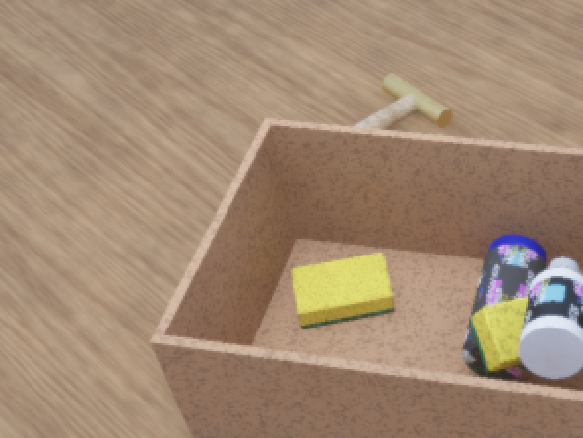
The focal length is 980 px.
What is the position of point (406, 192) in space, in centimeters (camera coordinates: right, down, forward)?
(12.3, -2.9, 104.4)

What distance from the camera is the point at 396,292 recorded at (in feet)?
3.496

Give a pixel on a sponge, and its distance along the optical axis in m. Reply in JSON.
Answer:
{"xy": [343, 291], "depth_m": 1.042}

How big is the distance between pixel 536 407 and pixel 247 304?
1.200ft

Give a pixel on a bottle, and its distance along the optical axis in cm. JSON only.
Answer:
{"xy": [556, 322], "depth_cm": 79.4}

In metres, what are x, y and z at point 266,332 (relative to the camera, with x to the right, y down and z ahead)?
(-0.025, 0.121, 1.057)

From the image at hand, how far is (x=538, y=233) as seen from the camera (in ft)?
3.358

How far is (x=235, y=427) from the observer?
914 mm

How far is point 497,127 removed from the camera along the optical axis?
1.243 meters

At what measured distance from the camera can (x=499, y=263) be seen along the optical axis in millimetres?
982

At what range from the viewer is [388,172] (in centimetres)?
103.2

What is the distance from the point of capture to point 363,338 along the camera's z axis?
40.48 inches

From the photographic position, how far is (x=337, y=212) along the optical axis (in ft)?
3.607
